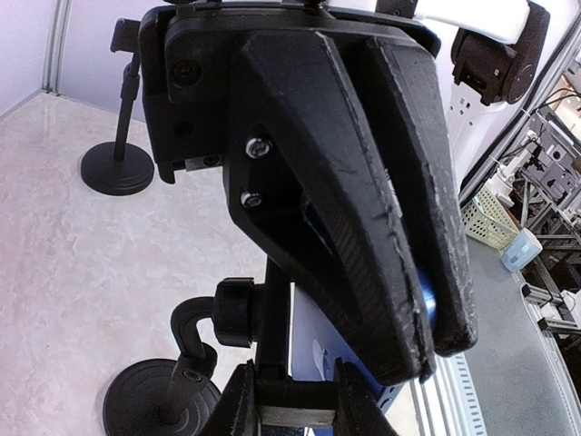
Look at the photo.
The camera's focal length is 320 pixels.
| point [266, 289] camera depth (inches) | 4.3 |
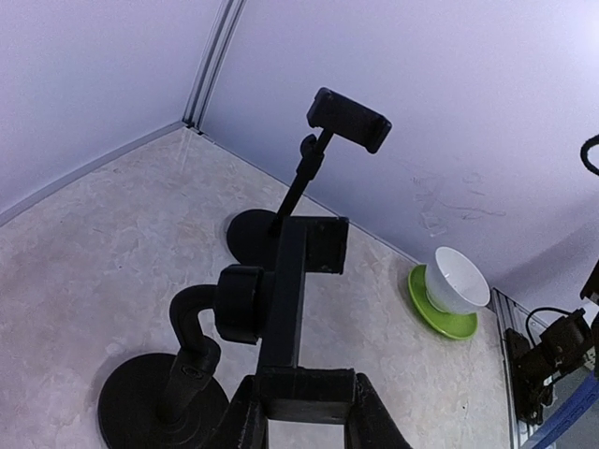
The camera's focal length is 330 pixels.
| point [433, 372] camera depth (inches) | 15.2 |
